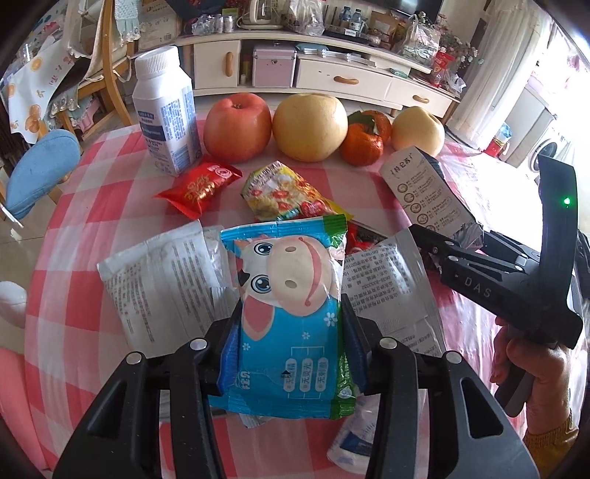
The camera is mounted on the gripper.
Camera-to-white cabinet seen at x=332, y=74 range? 97.2 cm
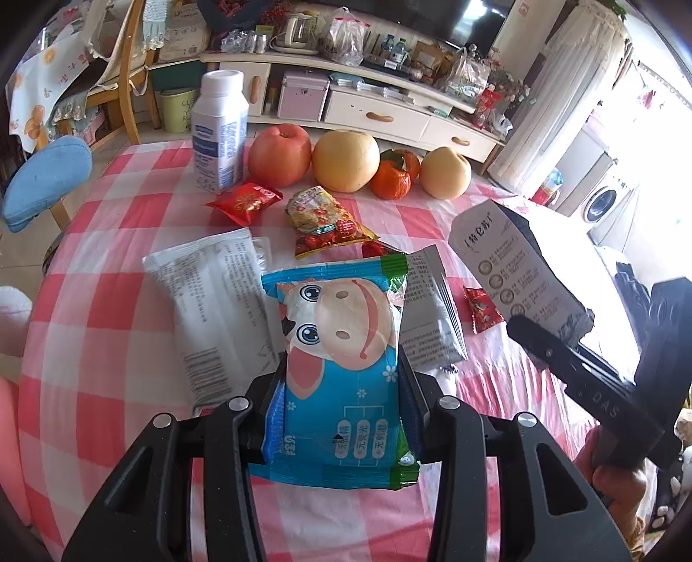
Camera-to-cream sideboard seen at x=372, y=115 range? 114.7 cm
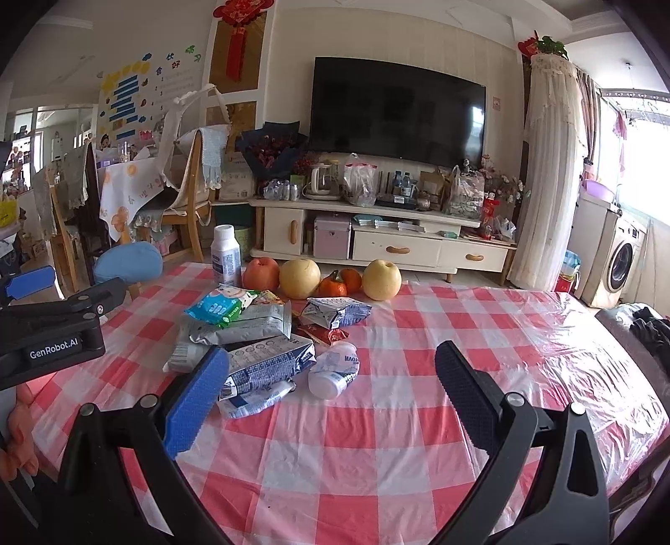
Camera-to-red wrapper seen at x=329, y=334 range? 35.9 cm
